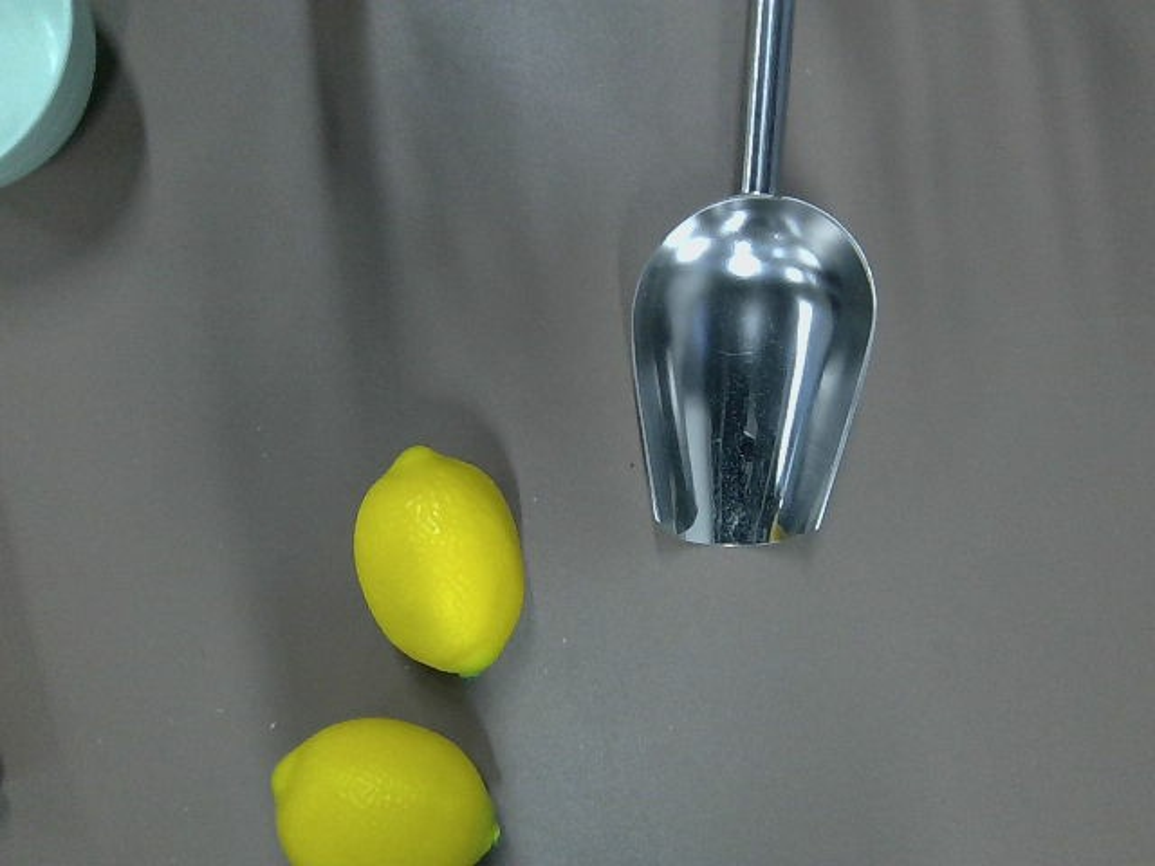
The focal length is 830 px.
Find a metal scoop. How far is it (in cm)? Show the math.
Pixel: (755, 293)
Edges: (645, 272), (868, 272)
Size in the image = 868 − 645 = 223 px
Real size ≈ 8.8 cm
Distance = focal length × real size / size in the image = 830 × 8.8 / 223 = 32.8 cm
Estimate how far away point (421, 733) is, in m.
0.34
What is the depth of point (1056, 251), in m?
0.37
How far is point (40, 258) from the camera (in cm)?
36.8
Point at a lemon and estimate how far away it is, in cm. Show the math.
Pixel: (435, 536)
Edges: (404, 651), (477, 468)
Size in the image = √((477 − 404)² + (651 − 468)²) = 197 px
Real size ≈ 7.6 cm
Distance = focal length × real size / size in the image = 830 × 7.6 / 197 = 32.0 cm
